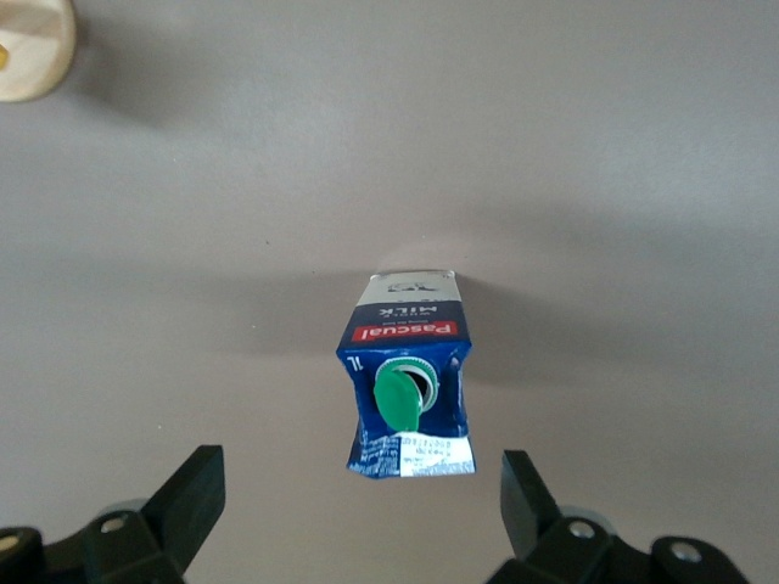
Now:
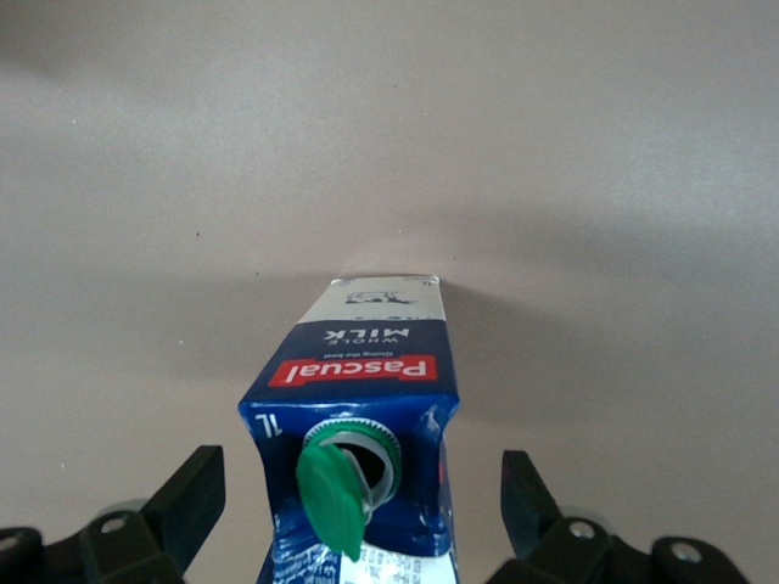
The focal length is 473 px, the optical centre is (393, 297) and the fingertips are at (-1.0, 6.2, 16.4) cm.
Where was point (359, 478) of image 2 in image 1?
[415, 387]
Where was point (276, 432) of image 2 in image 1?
[360, 367]
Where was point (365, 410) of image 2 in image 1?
[414, 352]
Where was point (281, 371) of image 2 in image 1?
[357, 333]
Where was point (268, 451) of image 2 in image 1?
[356, 378]
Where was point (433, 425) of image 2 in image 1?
[456, 361]
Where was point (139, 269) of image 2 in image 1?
[221, 271]
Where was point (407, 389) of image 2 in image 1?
[439, 340]
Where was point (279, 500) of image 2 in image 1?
[363, 407]
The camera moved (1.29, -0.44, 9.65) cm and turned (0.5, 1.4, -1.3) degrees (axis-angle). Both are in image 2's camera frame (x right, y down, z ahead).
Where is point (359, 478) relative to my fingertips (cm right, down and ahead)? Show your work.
In image 1: (415, 387)
Lens distortion: small
With the camera's turn undone = (415, 387) rotated by (-0.5, -1.4, 1.3) degrees = (401, 392)
Parallax in y = 392 - 478 = -86 px
Pixels from centre = 392 - 297 = 95 px
Depth = (focal length * move down - pixels from centre * move ahead) / parallax = (473 * (-0.44) - 95 * 9.65) / (-86) = (-208.12 - 916.75) / (-86) = -1124.87 / (-86) = 13.1 cm
Right of the camera = (x - centre x) * depth / focal length = (359 - 393) * 13.1 / 473 = -0.9 cm
Down from the camera = (y - centre y) * depth / focal length = (478 - 297) * 13.1 / 473 = 5.0 cm
From the fingertips = (right, down, depth) - fingertips = (-0.9, 5.0, 13.1) - (-1.0, 6.2, 16.4) = (0.1, -1.2, -3.3) cm
Between the fingers? maybe
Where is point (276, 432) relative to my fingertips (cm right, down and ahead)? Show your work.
In image 1: (360, 367)
Lens distortion: small
With the camera's turn undone = (360, 367) rotated by (-0.5, -1.4, 1.3) degrees = (347, 370)
Parallax in x = 347 - 276 = 71 px
Pixels from centre = 347 - 393 = -46 px
Depth = (focal length * move right - pixels from centre * move ahead) / parallax = (473 * 1.29 - (-46) * 9.65) / 71 = (610.17 - (-443.9)) / 71 = 1054.07 / 71 = 14.8 cm
Right of the camera = (x - centre x) * depth / focal length = (276 - 393) * 14.8 / 473 = -3.7 cm
Down from the camera = (y - centre y) * depth / focal length = (432 - 297) * 14.8 / 473 = 4.2 cm
From the fingertips = (right, down, depth) - fingertips = (-3.7, 4.2, 14.8) - (-1.0, 6.2, 16.4) = (-2.7, -2.0, -1.6) cm
Between the fingers? no
